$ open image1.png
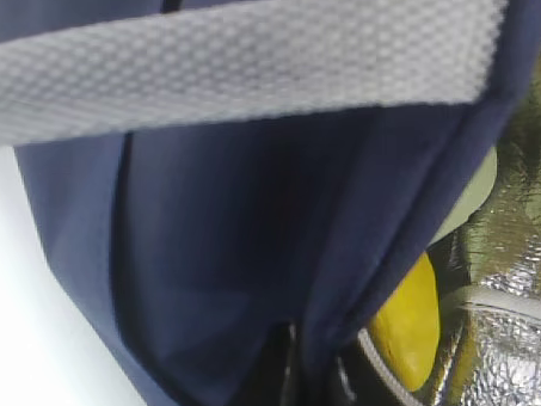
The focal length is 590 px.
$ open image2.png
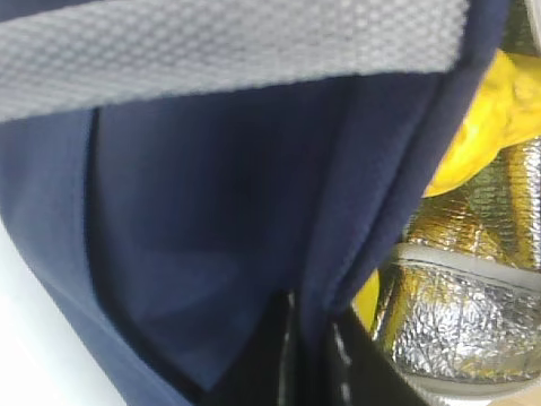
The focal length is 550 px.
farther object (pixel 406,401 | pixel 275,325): pixel 275,325
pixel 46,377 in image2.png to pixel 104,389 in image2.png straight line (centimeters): 2.7
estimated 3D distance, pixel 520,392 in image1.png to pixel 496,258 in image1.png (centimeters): 5.8
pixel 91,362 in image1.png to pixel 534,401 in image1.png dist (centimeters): 19.0
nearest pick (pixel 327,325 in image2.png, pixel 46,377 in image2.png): pixel 327,325 in image2.png
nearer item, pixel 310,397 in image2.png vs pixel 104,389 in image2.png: pixel 310,397 in image2.png
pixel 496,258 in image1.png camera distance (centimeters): 26.2
